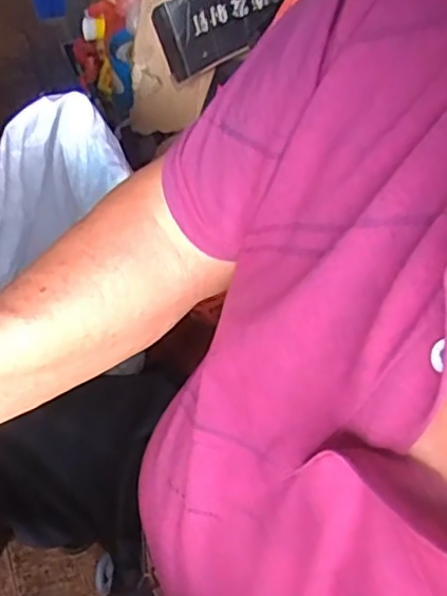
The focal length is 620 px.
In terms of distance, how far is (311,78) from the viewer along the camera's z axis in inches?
11.00

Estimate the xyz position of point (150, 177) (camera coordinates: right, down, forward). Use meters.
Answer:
(-0.044, -0.070, 0.378)

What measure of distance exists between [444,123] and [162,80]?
782mm

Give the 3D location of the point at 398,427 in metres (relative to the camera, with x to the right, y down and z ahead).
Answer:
(0.064, 0.048, 0.233)

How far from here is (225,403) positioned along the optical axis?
33.8 cm

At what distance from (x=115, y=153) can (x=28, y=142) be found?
11.4cm

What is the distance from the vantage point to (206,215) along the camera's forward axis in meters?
0.351

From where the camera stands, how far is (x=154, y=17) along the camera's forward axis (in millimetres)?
876

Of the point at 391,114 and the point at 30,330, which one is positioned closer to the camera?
the point at 391,114

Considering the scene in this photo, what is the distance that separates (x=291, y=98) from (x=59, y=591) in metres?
0.982

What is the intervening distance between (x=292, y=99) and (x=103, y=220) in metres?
0.132

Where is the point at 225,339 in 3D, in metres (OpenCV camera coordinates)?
(0.001, 0.023, 0.337)

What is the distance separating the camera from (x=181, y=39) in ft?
2.881

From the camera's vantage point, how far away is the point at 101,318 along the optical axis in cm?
35.7

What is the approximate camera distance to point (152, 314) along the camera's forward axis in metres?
0.379

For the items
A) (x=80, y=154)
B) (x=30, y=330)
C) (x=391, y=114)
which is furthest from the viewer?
(x=80, y=154)

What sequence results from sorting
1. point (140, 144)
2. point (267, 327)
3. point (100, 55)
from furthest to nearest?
point (100, 55)
point (140, 144)
point (267, 327)

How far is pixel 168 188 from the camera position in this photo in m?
0.365

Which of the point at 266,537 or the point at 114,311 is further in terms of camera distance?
the point at 114,311

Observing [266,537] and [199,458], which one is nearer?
[266,537]

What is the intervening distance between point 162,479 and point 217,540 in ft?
0.200

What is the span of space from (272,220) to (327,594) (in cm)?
18.2

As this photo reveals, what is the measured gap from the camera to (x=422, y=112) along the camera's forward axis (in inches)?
9.30
